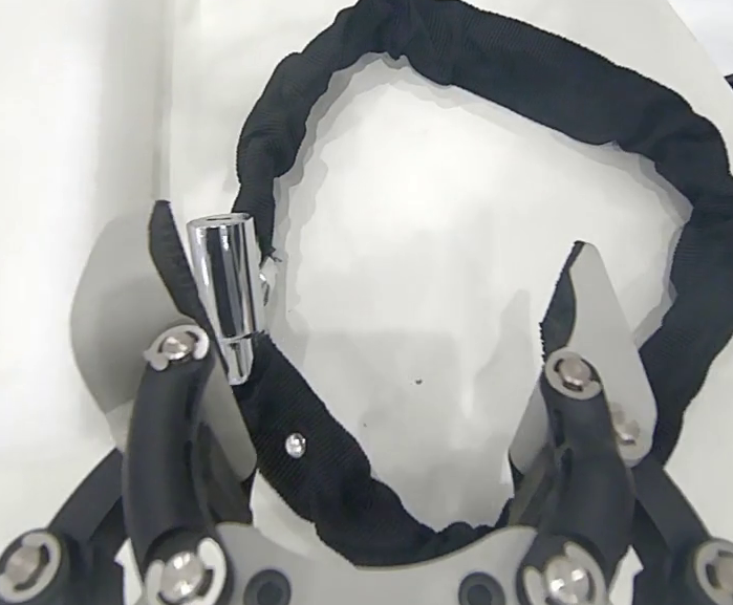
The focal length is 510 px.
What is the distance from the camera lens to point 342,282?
0.183 m

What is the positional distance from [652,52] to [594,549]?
22.8 cm

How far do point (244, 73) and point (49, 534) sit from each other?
188mm

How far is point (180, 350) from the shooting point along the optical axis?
3.66 inches

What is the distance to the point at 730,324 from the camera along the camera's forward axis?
0.160 metres

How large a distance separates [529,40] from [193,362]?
17.0cm

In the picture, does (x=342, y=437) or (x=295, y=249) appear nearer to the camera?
(x=342, y=437)

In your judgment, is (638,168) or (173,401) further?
(638,168)

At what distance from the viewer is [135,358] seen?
95 millimetres

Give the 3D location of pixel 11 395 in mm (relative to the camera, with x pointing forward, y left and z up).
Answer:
(137, 96, -25)

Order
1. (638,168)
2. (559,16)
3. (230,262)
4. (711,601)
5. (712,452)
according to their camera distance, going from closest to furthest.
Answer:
(711,601), (230,262), (712,452), (638,168), (559,16)

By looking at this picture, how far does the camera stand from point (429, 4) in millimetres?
187

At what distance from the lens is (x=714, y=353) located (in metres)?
0.160

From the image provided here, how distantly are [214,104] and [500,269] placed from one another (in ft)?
0.450

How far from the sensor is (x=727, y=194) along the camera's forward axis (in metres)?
0.169

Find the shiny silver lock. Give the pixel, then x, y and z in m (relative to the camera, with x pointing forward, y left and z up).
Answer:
(228, 292), at (0.143, 0.039, 0.003)

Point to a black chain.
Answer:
(682,153)

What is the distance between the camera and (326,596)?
0.207 feet

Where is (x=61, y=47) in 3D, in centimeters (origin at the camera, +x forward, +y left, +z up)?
(17.2, 11.2, 9.2)
